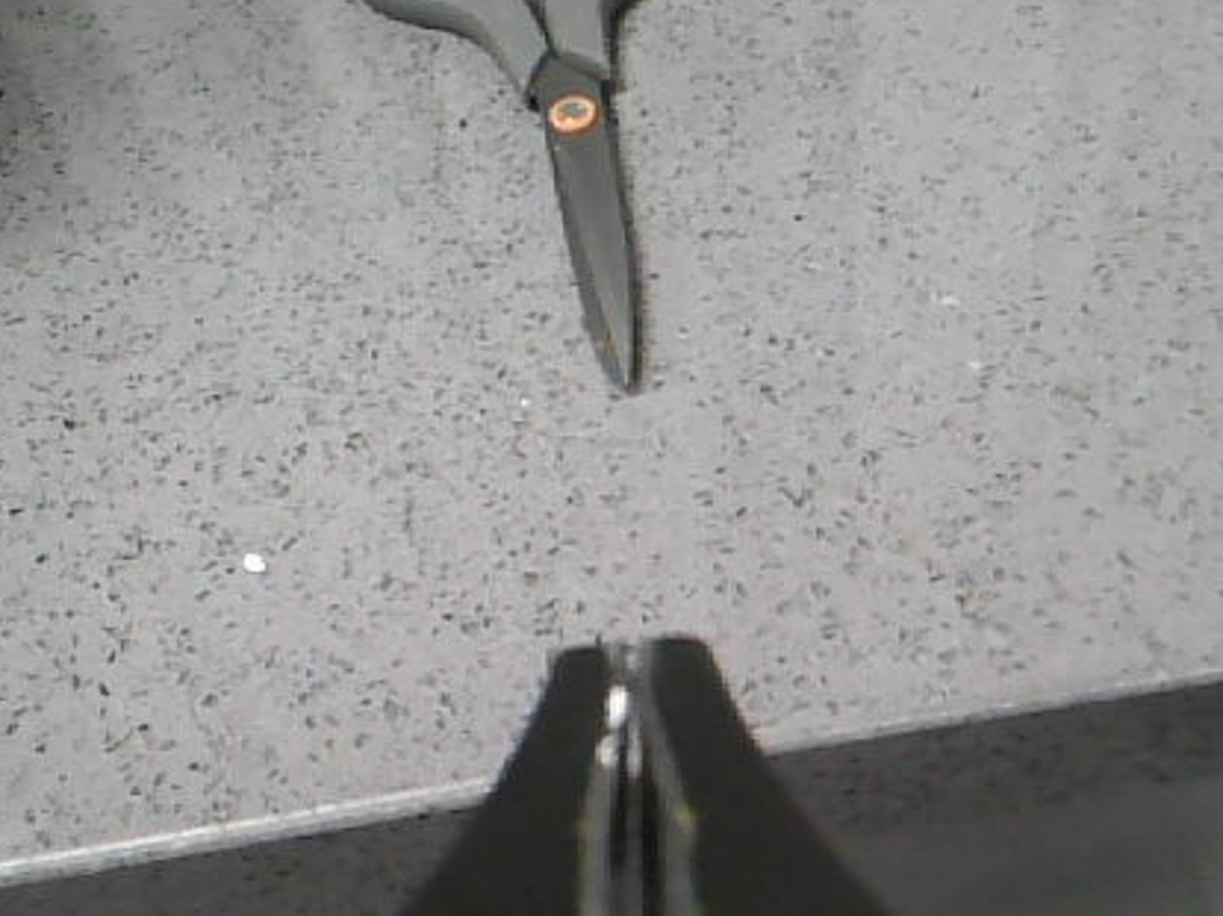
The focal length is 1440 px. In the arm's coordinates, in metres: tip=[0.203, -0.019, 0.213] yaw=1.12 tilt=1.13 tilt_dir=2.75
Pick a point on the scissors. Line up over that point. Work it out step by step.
Scissors: at (555, 48)
Going straight down, the gripper lands: below the picture
Offset right in the picture ≈ -0.025 m
Offset up in the picture ≈ 0.241 m
Picture right, in the arm's axes = (cos(yaw), sin(yaw)) = (cos(1.12), sin(1.12)) = (0.436, 0.900)
Picture up, in the arm's axes = (-sin(yaw), cos(yaw)) = (-0.900, 0.436)
Move = offset right * picture right + offset up * picture up = -0.025 * (0.436, 0.900) + 0.241 * (-0.900, 0.436) = (-0.228, 0.083) m
Target = tip + move = (0.203, -0.019) + (-0.228, 0.083) = (-0.025, 0.064) m
Distance to move = sqrt((-0.228)^2 + 0.083^2) = 0.243 m
Lined up before moving (within 0.02 m)? 0.243 >= 0.02, so no
